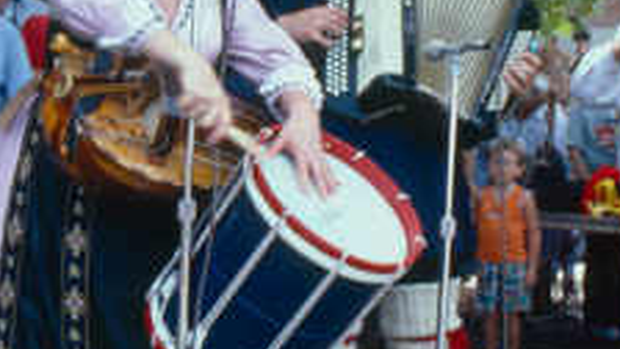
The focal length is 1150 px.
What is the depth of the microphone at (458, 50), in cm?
320.1
